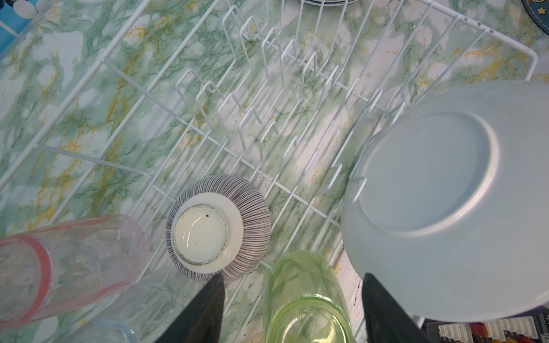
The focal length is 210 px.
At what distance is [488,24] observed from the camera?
28.5cm

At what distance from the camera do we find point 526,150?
11.3cm

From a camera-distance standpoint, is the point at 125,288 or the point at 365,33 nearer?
the point at 125,288

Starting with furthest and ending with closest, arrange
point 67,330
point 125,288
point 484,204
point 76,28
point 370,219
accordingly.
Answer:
point 76,28
point 67,330
point 125,288
point 370,219
point 484,204

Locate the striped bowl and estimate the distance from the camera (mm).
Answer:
(217, 223), 203 mm

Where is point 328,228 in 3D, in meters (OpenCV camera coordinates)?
(0.071, 0.068, 0.272)

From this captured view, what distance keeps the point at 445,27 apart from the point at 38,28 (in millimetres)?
609

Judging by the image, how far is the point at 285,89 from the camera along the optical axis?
0.300m

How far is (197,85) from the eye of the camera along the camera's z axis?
1.025ft

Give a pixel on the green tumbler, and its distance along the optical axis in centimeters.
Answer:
(303, 302), 15.7 centimeters

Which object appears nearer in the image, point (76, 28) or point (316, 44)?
point (316, 44)

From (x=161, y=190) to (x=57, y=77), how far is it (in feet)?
0.769

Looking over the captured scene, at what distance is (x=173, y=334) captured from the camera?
0.218ft

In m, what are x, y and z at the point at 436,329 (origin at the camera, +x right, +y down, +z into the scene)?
(0.181, 0.165, 0.230)

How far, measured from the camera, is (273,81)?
0.303 metres

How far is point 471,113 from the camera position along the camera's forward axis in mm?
143

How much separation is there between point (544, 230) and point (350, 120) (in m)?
0.212

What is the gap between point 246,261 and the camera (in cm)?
21.3

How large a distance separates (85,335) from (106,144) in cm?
21.7
